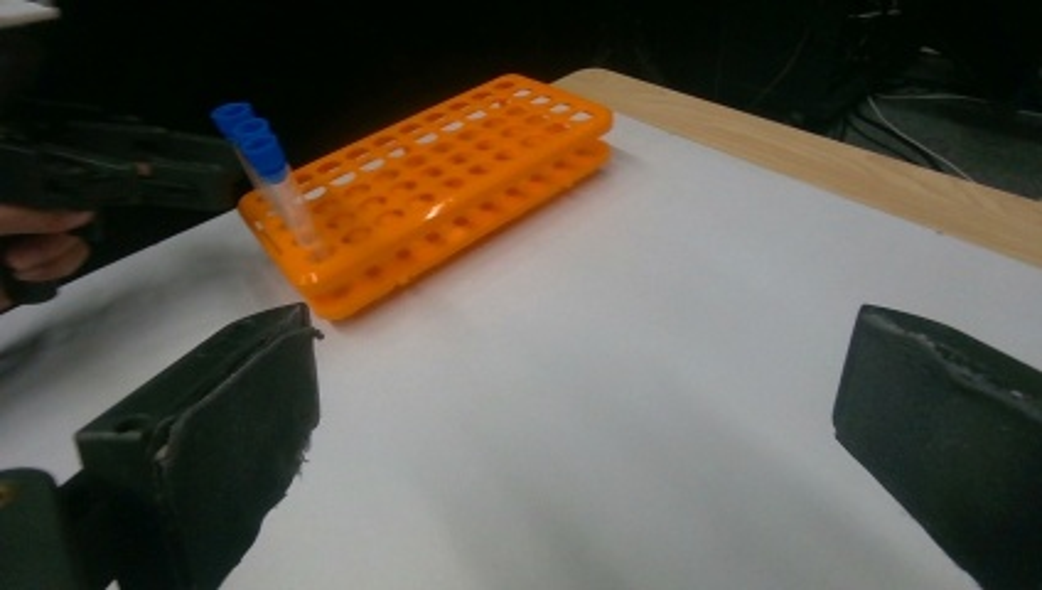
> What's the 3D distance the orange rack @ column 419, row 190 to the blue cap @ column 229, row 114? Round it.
Around 11 cm.
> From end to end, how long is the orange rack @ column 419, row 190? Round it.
Around 24 cm.
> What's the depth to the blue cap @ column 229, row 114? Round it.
Around 27 cm.
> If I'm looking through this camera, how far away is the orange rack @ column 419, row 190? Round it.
Around 34 cm.
